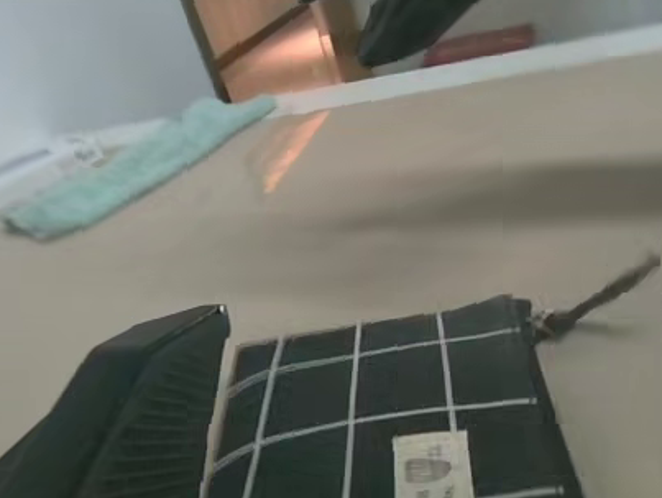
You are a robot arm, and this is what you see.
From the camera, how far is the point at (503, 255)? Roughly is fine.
32 centimeters
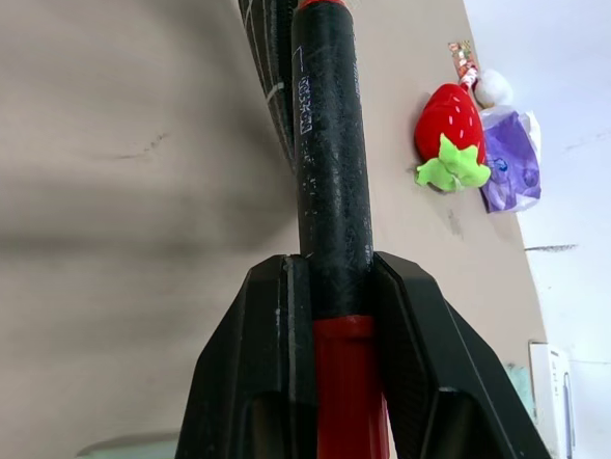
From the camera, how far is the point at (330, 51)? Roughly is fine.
10 centimeters
